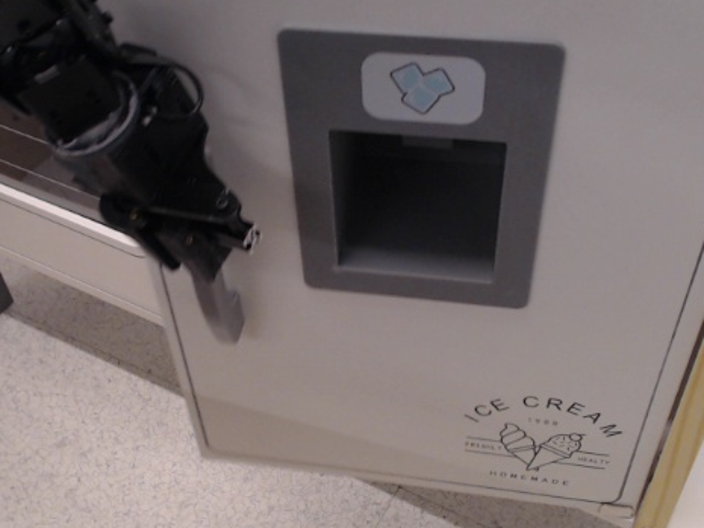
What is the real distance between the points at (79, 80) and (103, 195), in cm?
9.1
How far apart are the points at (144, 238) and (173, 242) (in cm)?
3.0
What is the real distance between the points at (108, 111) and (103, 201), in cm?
7.5
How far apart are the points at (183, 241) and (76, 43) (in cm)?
10.1
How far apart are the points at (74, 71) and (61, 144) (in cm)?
3.6
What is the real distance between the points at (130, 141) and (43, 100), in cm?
4.1
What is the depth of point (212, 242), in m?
0.427
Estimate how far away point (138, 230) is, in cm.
42.3
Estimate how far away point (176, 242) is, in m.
0.402
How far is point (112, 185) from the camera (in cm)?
38.5
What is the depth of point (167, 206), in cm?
38.2
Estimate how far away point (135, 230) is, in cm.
42.1
